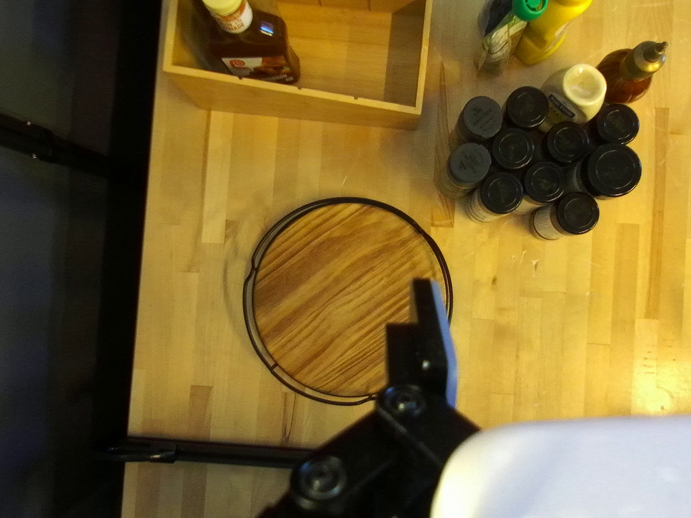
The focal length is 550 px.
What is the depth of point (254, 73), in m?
0.605
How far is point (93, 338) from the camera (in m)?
0.839
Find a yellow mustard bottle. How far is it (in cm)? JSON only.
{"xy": [537, 35], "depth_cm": 60.5}
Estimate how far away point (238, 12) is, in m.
0.481
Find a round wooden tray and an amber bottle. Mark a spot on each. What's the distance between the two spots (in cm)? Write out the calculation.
Round wooden tray: pixel (343, 254), depth ~ 64.8 cm
Amber bottle: pixel (627, 66), depth ~ 53.6 cm
Gap in the image plane ~ 33.8 cm
Depth gap = 64.8 - 53.6 = 11.2 cm
Straight-line distance = sqrt(gap in the image plane**2 + depth gap**2) = sqrt(33.8**2 + 11.2**2) = 35.6 cm
